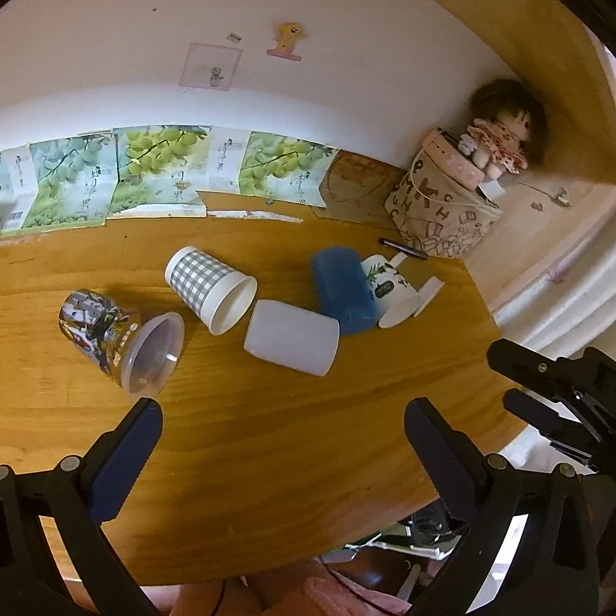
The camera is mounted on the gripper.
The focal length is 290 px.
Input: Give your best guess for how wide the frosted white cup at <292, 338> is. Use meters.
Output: roughly 0.063 m
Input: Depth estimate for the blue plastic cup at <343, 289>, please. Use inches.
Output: 13.3 in.
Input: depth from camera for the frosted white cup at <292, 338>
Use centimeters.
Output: Maybe 28.3 cm.
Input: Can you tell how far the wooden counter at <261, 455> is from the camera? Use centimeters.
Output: Its depth is about 26.4 cm.
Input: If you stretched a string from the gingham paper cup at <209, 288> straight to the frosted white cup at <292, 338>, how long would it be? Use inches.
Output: 3.7 in or so.
